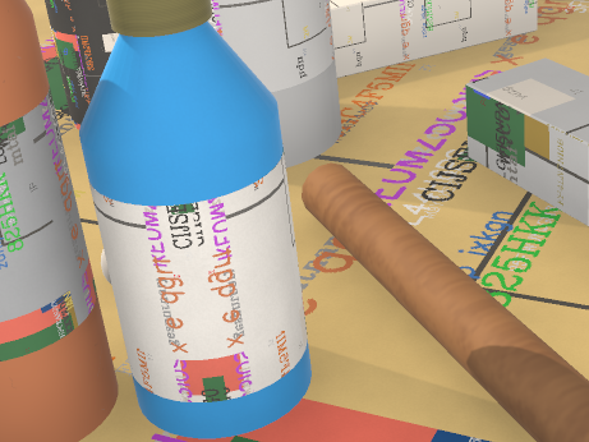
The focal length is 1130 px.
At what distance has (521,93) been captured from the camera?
0.50 m

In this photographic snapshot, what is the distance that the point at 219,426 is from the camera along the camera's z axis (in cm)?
37.3

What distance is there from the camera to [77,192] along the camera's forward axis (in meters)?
0.55

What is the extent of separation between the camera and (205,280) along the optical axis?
0.35 m

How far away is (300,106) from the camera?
534mm

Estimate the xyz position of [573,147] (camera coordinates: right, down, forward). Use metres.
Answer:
(0.114, -0.030, 0.456)

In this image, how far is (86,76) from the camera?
0.57 meters

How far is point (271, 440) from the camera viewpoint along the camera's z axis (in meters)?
0.37

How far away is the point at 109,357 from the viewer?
394mm

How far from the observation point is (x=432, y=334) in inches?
15.58
